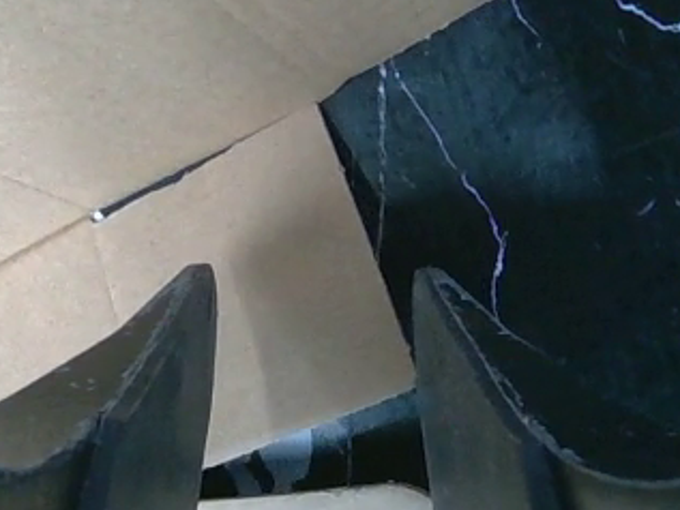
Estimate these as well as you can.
Find the depth of the point at 110,198. In cm, please.

17.3

The point at 655,127 and the point at 204,236: how much farther off is the second one, in cm?

3.3

distance from camera to the point at 642,399, in cm?

14.3

